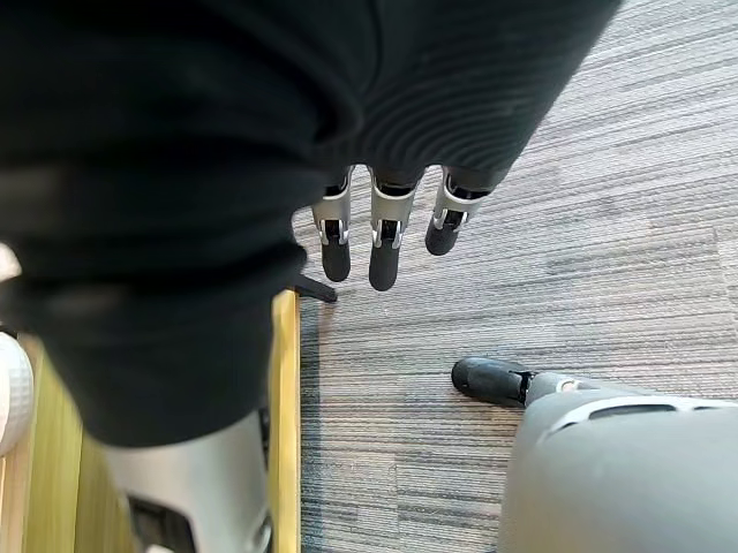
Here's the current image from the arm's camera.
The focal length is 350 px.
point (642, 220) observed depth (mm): 488
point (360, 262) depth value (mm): 652
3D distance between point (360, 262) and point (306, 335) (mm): 177
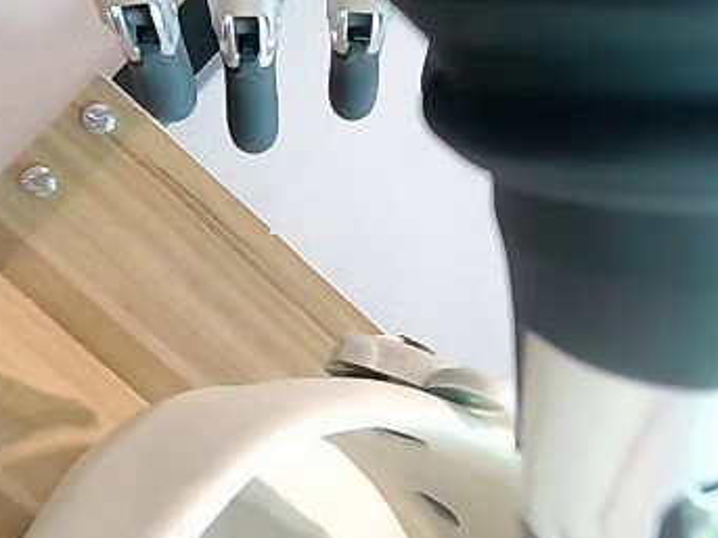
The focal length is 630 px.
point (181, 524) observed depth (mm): 63
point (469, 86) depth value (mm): 53
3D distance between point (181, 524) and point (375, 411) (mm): 24
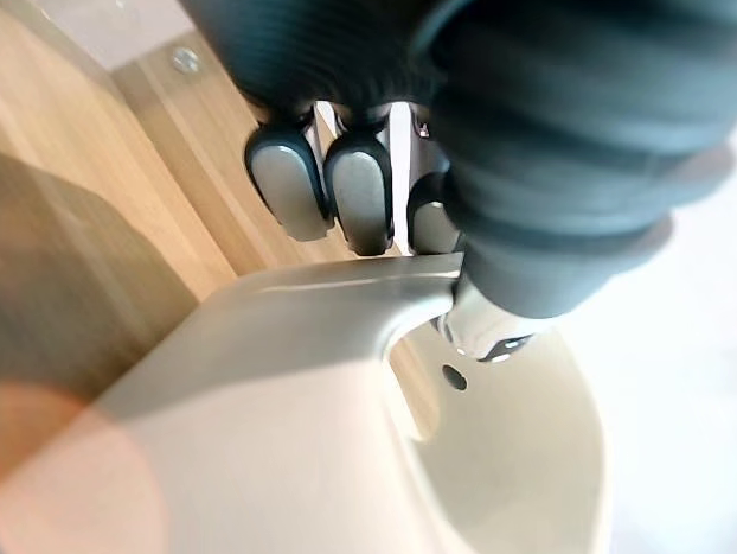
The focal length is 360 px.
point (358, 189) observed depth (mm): 93
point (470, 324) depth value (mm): 85
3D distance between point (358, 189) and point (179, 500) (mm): 77
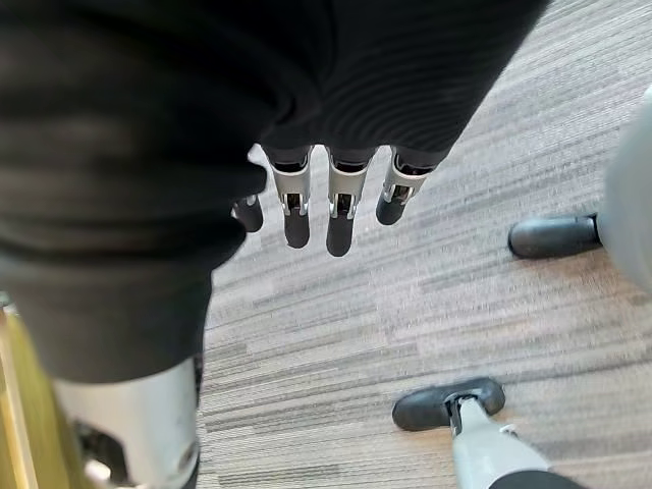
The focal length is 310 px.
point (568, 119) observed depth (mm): 474
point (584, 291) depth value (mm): 462
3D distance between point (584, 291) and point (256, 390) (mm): 627
